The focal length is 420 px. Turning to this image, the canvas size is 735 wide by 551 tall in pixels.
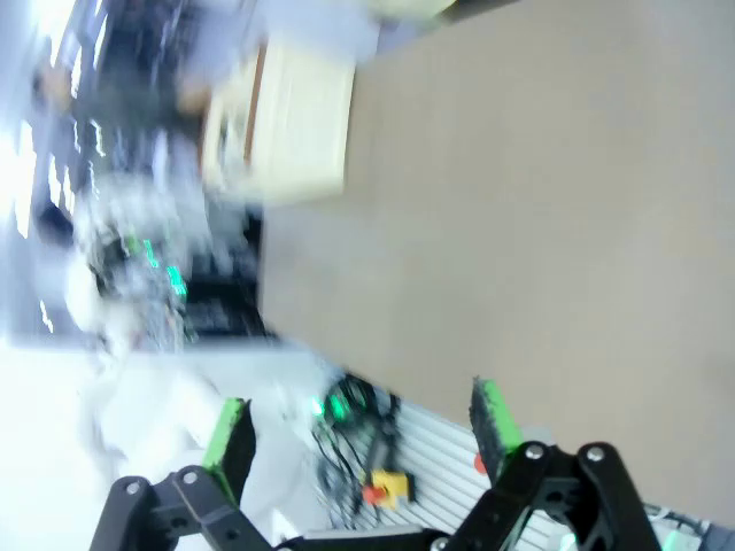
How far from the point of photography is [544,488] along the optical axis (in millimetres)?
92

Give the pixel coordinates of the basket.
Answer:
(287, 126)

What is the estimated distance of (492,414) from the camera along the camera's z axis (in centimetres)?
12.4

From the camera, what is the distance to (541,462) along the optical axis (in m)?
0.094

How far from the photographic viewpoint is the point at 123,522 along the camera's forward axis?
0.256 feet

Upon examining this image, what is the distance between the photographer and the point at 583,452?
0.093 m

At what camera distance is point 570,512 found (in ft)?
0.306
